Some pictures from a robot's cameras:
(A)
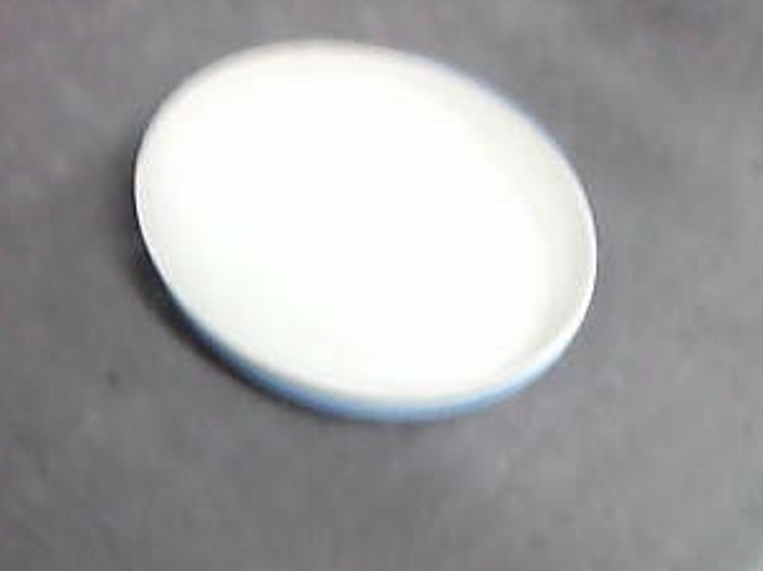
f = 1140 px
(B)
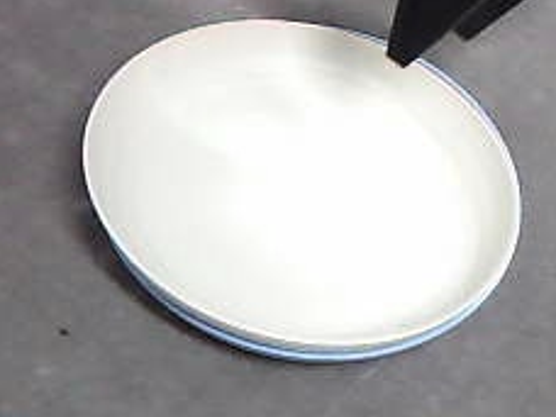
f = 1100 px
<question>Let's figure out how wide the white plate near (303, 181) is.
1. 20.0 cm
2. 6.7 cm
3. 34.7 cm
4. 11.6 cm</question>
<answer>1</answer>
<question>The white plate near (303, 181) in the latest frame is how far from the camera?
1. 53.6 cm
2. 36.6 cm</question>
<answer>1</answer>
